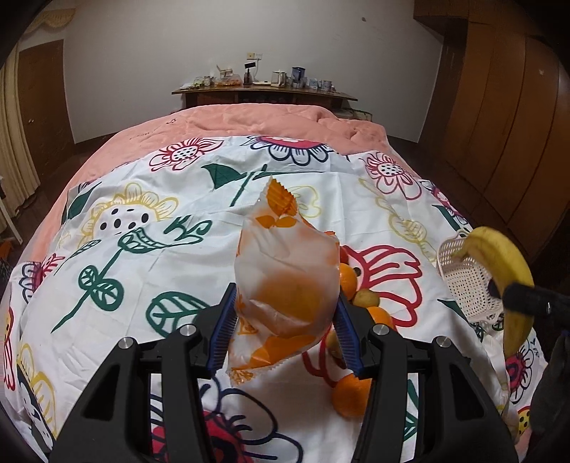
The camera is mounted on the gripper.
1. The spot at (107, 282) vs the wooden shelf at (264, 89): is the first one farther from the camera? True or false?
False.
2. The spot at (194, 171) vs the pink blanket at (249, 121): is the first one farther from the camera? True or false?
False.
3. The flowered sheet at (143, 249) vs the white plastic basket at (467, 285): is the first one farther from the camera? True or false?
False.
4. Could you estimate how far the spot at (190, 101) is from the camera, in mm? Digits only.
2077
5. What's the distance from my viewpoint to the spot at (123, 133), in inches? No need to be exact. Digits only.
39
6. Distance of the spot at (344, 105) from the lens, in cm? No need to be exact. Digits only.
245
